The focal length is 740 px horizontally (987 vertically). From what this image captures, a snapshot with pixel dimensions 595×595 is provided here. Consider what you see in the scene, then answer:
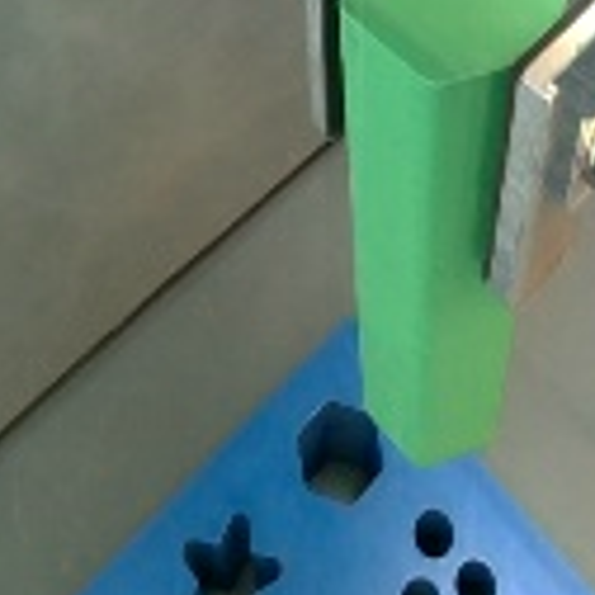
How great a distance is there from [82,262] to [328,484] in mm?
169

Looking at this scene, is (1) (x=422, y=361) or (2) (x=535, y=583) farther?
(2) (x=535, y=583)

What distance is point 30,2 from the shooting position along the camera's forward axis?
36.8 cm

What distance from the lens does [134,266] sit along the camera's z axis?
46.3 centimetres

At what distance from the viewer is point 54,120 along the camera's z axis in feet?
1.307

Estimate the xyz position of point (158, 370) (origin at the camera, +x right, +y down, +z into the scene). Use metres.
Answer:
(-0.082, 0.033, 0.455)

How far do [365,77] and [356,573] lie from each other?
0.244 meters

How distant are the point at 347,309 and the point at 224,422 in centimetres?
9.4

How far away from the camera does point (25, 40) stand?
1.224ft

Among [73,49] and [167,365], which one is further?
[167,365]

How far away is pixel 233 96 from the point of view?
47.3 centimetres

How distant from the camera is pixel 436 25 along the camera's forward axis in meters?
0.124

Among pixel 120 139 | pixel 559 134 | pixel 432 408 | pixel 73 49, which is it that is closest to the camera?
pixel 559 134

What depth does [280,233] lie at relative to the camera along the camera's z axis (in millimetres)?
497

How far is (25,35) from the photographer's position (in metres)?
0.372

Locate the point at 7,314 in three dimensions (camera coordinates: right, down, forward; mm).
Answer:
(-154, 7, 416)

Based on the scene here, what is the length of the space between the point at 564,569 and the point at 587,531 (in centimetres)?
6.9

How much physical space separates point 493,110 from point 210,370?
0.344 meters

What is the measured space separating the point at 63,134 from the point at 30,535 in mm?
161

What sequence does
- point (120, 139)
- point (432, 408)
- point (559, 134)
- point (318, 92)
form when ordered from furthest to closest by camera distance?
point (120, 139)
point (432, 408)
point (318, 92)
point (559, 134)

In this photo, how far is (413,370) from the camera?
172 mm

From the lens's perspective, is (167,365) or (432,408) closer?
(432,408)

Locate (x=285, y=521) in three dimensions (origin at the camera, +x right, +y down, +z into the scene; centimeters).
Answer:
(-0.5, 8.1, 35.5)
